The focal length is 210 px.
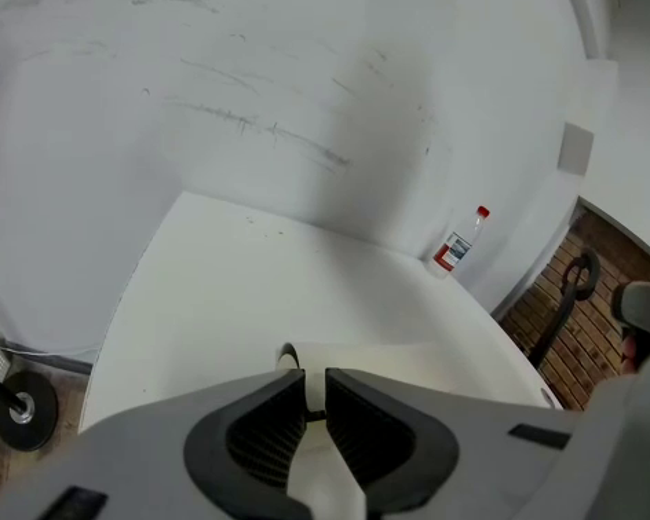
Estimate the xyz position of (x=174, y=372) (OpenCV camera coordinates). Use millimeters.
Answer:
(-98, 74, 107)

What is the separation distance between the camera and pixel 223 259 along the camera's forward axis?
224 millimetres

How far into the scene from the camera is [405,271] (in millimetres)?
476

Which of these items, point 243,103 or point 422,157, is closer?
point 243,103

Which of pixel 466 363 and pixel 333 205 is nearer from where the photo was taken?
pixel 466 363

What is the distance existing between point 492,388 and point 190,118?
0.654 m

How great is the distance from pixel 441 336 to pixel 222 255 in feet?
1.173

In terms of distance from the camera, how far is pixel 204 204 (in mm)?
300

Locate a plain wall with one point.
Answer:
(285,50)

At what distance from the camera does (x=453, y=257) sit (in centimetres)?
52.0

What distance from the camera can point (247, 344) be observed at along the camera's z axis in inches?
6.14

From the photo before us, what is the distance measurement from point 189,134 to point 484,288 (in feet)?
4.376

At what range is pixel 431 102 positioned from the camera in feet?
1.170

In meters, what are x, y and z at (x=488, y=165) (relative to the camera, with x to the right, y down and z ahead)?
(0.504, -0.290, 0.517)

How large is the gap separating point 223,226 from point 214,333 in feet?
0.583

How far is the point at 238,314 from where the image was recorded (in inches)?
6.93

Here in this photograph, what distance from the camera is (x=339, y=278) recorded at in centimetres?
31.1

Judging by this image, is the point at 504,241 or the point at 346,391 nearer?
the point at 346,391
